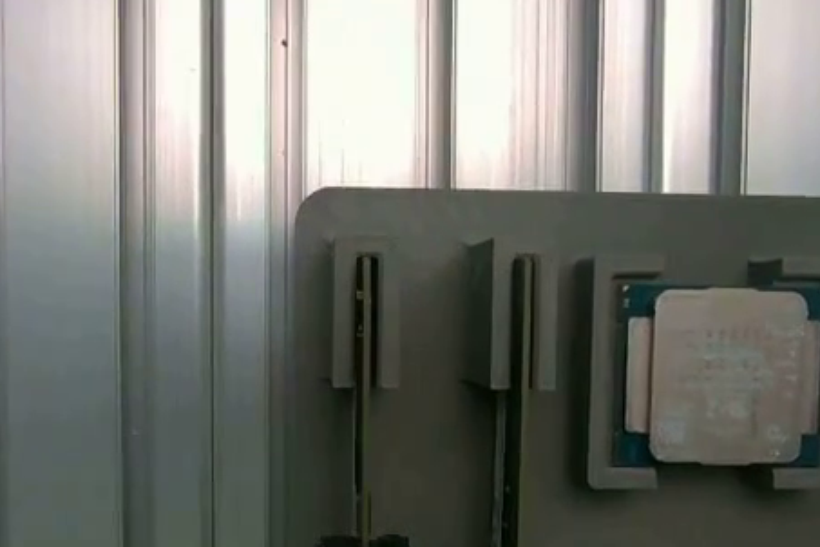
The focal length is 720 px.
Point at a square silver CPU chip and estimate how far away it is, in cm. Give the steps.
Pixel: (734, 383)
Endpoints: (730, 465), (736, 289)
Span in the image = sqrt((736 - 730)**2 + (465 - 289)**2) = 176 px
Actual span ~ 4.3 cm
Distance = focal length * actual span / span in the image = 720 * 4.3 / 176 = 17.6 cm
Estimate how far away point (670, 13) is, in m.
0.190
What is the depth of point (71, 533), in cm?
19.1
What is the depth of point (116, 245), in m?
0.189
